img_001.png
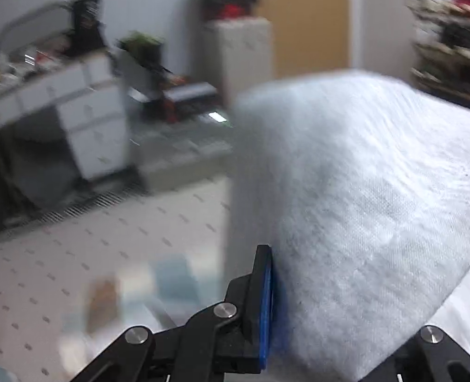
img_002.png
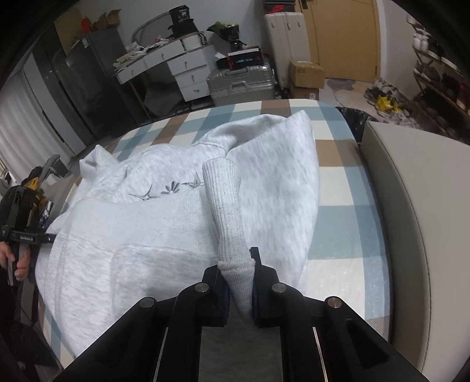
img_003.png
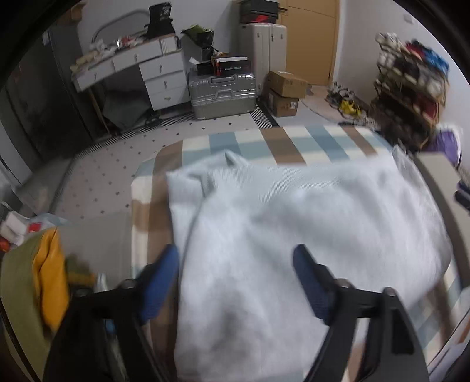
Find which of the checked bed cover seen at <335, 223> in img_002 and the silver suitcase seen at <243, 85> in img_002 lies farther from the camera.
The silver suitcase is more distant.
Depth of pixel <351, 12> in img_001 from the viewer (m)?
Roughly 1.81 meters.
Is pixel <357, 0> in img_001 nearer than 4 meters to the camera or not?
Yes.
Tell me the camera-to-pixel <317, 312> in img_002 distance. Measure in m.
Roughly 0.06 meters.
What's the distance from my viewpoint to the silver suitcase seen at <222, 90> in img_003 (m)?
The camera is 1.13 meters from the silver suitcase seen at <222, 90> in img_003.
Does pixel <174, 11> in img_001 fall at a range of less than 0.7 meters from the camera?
No.
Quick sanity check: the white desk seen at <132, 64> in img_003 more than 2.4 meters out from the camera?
No.
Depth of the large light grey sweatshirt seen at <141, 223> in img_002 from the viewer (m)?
Close to 0.18 meters.
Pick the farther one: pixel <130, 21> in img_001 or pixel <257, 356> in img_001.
Pixel <130, 21> in img_001, by depth.
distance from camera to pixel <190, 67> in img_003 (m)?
Around 1.19 meters.
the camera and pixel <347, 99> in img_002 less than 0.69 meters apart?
No.
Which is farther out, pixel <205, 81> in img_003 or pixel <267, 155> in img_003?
It's pixel <205, 81> in img_003.
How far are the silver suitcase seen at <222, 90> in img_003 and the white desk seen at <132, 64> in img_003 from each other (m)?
It's about 0.81 meters.
